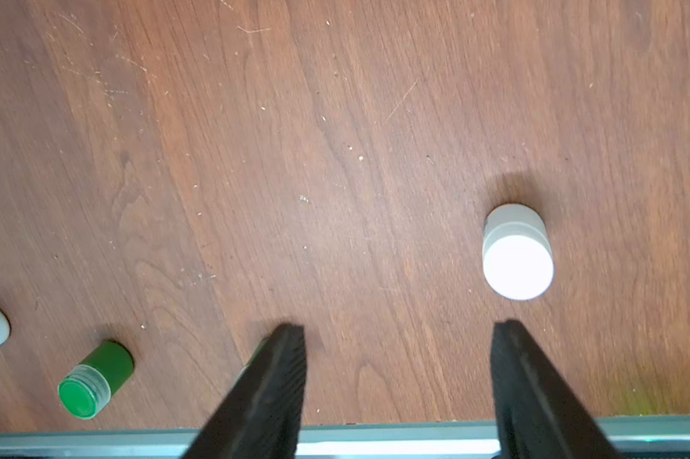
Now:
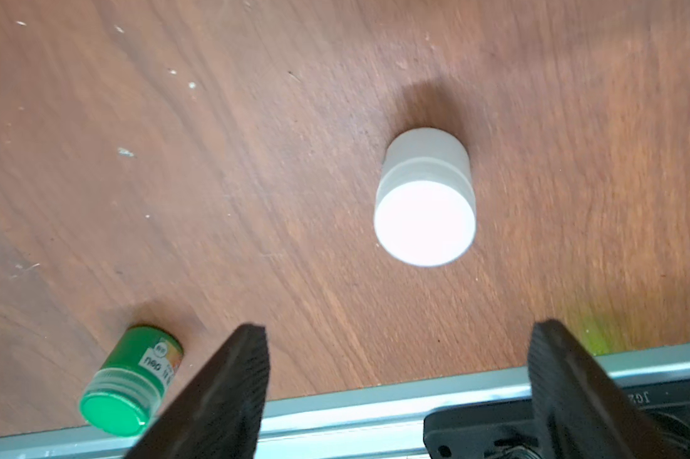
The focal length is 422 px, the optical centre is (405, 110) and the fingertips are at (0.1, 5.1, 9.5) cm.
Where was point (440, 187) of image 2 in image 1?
[533, 242]
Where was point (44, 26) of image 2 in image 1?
[276, 112]
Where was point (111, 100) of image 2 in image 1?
[304, 163]
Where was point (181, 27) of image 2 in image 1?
[363, 121]
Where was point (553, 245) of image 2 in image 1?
[606, 307]
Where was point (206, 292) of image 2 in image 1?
[331, 315]
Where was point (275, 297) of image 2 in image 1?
[383, 325]
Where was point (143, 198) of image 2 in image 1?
[305, 233]
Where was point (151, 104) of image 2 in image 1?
[330, 167]
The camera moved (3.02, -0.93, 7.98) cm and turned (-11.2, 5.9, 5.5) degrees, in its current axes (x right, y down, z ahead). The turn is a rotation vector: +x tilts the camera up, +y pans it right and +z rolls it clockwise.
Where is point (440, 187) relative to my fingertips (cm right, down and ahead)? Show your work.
Same point in image 1: (533, 242)
Lens distortion: small
Corrected for the turn = (533, 242) rotated by (11.2, -5.9, -5.5) degrees = (490, 144)
Parallax in x = 490 − 440 = 50 px
Pixels from centre = 490 − 405 = 85 px
Depth = (focal length × move right − pixels from centre × move ahead) ÷ parallax = (422 × 3.02 − 85 × 7.98) ÷ 50 = (1274.44 − 678.3) ÷ 50 = 596.14 ÷ 50 = 11.9 cm
Right of the camera ≈ 1.0 cm
Down from the camera ≈ 2.0 cm
From the fingertips = (right, down, depth) − fingertips = (1.0, 2.0, 11.9) − (0.1, 5.1, 9.5) = (0.9, -3.1, 2.4) cm
Is that point where the fingertips would close? no
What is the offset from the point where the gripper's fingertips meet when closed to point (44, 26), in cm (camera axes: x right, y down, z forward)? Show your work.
Same point in image 1: (276, 112)
Lens distortion: small
Corrected for the turn = (276, 112) rotated by (11.2, -5.9, -5.5) degrees = (221, 42)
Parallax in x = 221 − 44 = 177 px
Pixels from centre = 221 − 405 = -184 px
Depth = (focal length × move right − pixels from centre × move ahead) ÷ parallax = (422 × 3.02 − (-184) × 7.98) ÷ 177 = (1274.44 − (-1468.32)) ÷ 177 = 2742.76 ÷ 177 = 15.5 cm
Right of the camera ≈ -13.3 cm
Down from the camera ≈ -2.9 cm
From the fingertips = (right, down, depth) − fingertips = (-13.3, -2.9, 15.5) − (0.1, 5.1, 9.5) = (-13.4, -8.0, 6.0) cm
Is that point where the fingertips would close? no
